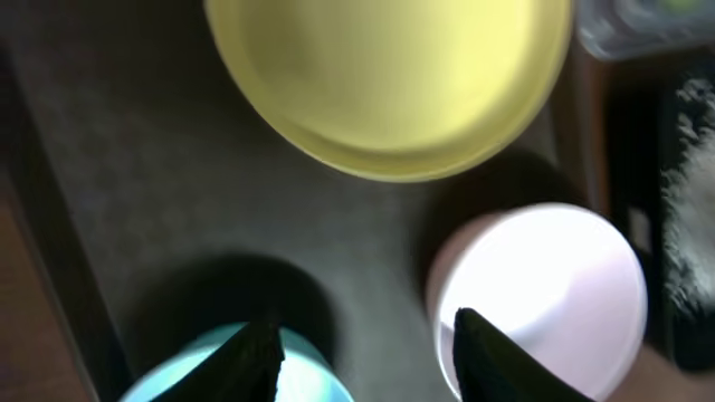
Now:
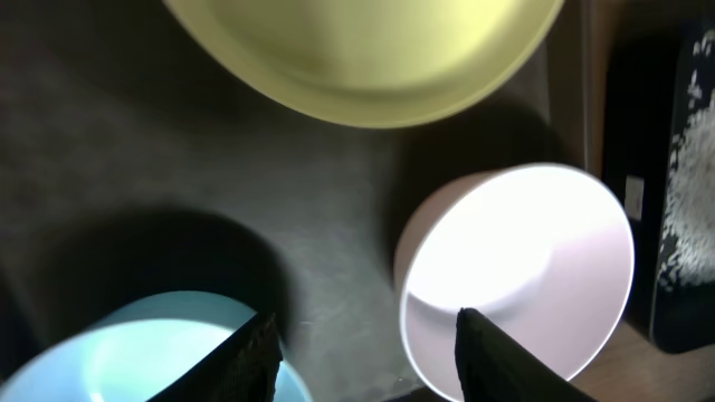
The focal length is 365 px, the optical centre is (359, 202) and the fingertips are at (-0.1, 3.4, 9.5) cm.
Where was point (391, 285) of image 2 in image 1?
[425, 317]
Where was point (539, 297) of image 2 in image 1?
[560, 324]
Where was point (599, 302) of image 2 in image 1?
[614, 324]
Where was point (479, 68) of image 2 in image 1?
[486, 128]
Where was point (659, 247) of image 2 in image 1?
[667, 270]
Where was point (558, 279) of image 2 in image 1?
[576, 306]
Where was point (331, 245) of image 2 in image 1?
[370, 282]
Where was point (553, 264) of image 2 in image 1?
[571, 292]
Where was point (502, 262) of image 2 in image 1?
[523, 292]
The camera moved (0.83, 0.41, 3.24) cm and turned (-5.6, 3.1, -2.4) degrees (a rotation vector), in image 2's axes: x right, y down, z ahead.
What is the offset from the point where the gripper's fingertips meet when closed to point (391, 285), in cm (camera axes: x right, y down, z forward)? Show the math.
Match in image 1: (425, 317)
Lens distortion: small
Corrected for the turn = (425, 317) rotated by (5.6, -3.1, 2.4) degrees = (399, 280)
Shift in x = 399 - 391 = 8 px, too small to triangulate
Depth by eye ~ 20.0 cm
Right of the camera = (x - centre x) * depth / focal length = (391 - 359) * 20.0 / 365 = 1.8 cm
Down from the camera = (y - centre y) * depth / focal length = (285 - 202) * 20.0 / 365 = 4.5 cm
Offset = (right, down, depth) - fingertips = (1.8, 4.5, 20.0) - (-0.1, 3.4, 9.5) = (1.9, 1.1, 10.5) cm
Is that point where the fingertips would close? no
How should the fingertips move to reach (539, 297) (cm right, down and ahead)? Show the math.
Match in image 1: (560, 324)
Lens distortion: small, but there's too little parallax to triangulate reliably
Depth by eye ~ 20.9 cm
Right of the camera = (x - centre x) * depth / focal length = (539 - 359) * 20.9 / 365 = 10.3 cm
Down from the camera = (y - centre y) * depth / focal length = (297 - 202) * 20.9 / 365 = 5.4 cm
Offset = (right, down, depth) - fingertips = (10.3, 5.4, 20.9) - (-0.1, 3.4, 9.5) = (10.4, 2.0, 11.4) cm
Is that point where the fingertips would close? no
